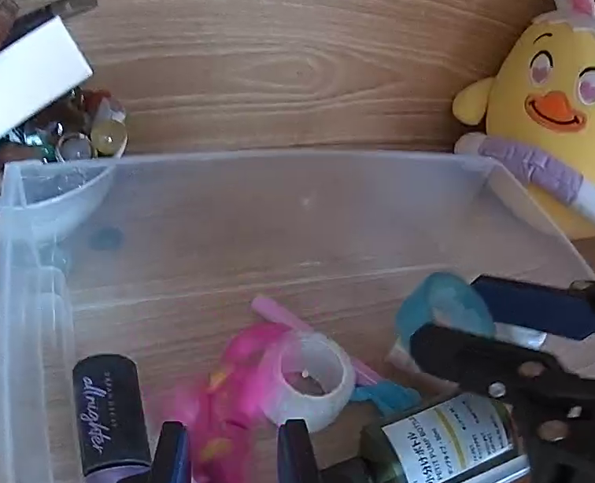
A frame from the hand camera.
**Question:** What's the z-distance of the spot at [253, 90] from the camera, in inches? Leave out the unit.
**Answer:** 12.7

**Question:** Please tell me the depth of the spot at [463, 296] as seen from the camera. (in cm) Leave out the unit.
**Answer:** 18.0

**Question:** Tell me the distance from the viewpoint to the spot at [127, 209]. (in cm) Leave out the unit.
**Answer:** 20.8

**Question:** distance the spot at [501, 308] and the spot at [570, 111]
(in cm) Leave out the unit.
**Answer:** 20.1

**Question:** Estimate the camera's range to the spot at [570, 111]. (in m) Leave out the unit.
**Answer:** 0.297

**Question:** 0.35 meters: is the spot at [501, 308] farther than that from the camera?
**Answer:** no

